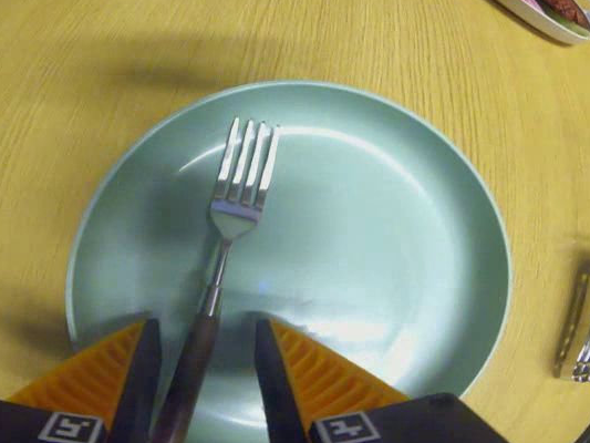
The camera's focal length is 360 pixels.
**Question:** Which one's further back, the point at x=462, y=133 or the point at x=507, y=301? Answer in JSON.
**Answer:** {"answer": "point at x=462, y=133"}

**Question:** Which one's further back, the green plate at x=384, y=239 or the point at x=118, y=204? Answer in JSON.
**Answer:** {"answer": "green plate at x=384, y=239"}

**Question:** Estimate depth: the fork at x=229, y=232. I need it in centimetres. Answer in JSON.
**Answer:** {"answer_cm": 17.0}

**Question:** What distance is there between the fork at x=229, y=232 and the green plate at x=384, y=239, in centimetres? Answer in JSON.
**Answer:** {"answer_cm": 7.9}

**Question:** Find the distance between the point at x=235, y=94 and the camera. I need it in centimetres. Answer in JSON.
**Answer:** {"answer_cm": 16.8}

**Question:** Straight-line distance, the point at x=235, y=94 to the point at x=252, y=193, in centimetres? Answer in JSON.
**Answer:** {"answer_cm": 5.7}

**Question:** The point at x=252, y=193 is how far from the camera, in centimetres? Answer in JSON.
**Answer:** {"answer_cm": 17.6}

**Question:** How far is the point at x=508, y=272 from where the picture was taken, in centimetres? Answer in JSON.
**Answer:** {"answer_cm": 16.5}

